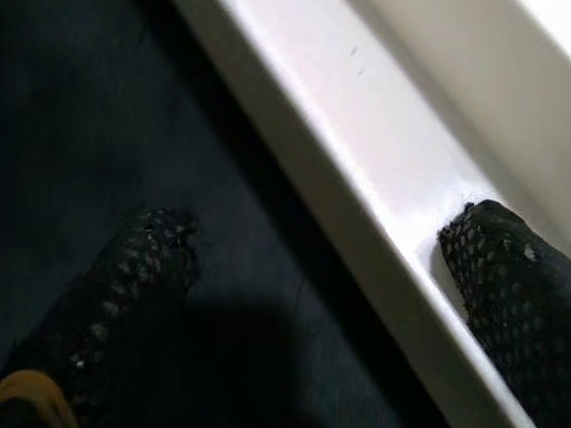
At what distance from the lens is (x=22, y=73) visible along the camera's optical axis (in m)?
0.115

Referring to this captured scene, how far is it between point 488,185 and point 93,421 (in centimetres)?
10.3

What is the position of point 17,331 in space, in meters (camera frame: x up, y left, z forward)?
(-0.027, 0.061, 0.095)

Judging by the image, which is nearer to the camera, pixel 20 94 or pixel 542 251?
pixel 542 251

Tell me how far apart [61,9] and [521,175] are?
140 mm

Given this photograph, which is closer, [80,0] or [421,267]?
[421,267]

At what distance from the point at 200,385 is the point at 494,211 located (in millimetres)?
76

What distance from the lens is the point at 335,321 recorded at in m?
0.103

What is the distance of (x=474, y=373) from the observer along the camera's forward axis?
66 mm

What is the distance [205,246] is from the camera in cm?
10.5

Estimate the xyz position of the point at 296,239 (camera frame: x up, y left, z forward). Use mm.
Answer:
(-7, -3, 108)

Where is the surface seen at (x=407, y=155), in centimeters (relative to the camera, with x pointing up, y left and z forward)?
(1.6, -3.3, 11.2)

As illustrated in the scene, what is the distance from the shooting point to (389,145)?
113 millimetres

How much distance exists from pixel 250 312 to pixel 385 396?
3.7cm

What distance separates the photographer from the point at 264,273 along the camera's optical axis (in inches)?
4.15

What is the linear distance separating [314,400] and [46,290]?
0.221 ft

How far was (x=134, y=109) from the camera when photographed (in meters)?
0.115

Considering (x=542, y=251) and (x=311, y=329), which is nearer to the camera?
(x=542, y=251)

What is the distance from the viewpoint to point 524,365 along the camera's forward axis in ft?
0.218

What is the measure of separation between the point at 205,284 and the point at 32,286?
0.130 ft

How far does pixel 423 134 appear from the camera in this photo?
0.115 meters
